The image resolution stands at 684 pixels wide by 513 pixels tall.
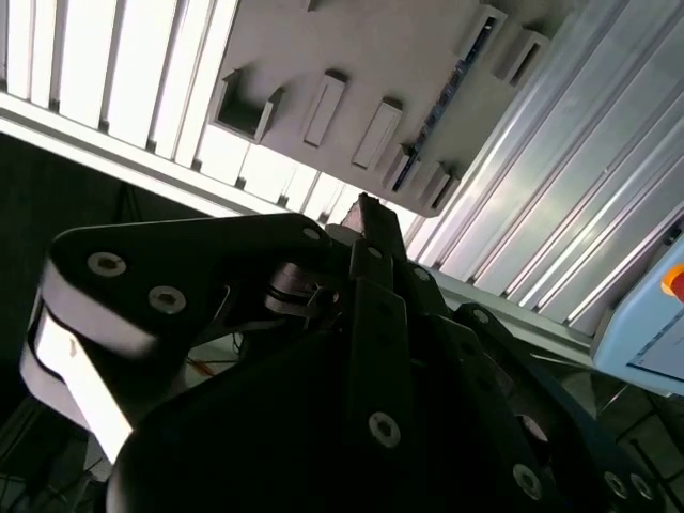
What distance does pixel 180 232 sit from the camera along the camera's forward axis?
91 mm

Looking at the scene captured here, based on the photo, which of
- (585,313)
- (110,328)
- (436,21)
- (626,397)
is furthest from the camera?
(626,397)

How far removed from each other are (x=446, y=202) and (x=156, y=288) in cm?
29.6

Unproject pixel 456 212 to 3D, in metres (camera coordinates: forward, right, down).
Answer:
(0.377, 0.103, -0.037)

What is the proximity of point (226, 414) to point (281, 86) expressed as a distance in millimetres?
299

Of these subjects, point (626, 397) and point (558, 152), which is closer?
point (558, 152)

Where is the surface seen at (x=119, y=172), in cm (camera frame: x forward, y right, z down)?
(36.7, -19.3, -7.1)

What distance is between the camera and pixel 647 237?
0.38 metres

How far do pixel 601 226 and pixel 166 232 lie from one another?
39.5 cm

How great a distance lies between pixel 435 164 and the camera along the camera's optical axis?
346 millimetres

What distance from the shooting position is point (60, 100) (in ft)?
1.11

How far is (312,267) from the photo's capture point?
4.42 inches

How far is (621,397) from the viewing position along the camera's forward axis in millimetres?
1554

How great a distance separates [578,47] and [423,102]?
0.379 ft

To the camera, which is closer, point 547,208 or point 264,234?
point 264,234

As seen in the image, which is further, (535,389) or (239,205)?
(239,205)

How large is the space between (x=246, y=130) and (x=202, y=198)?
4.00 inches

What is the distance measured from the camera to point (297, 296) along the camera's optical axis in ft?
0.37

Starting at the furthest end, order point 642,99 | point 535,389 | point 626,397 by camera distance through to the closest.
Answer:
point 626,397 > point 642,99 > point 535,389

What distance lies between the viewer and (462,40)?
0.30 meters

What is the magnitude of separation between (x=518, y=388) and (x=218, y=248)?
8.1cm

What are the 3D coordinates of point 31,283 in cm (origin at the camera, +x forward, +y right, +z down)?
(147.4, -109.0, 10.5)

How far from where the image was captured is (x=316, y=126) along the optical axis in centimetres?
32.6
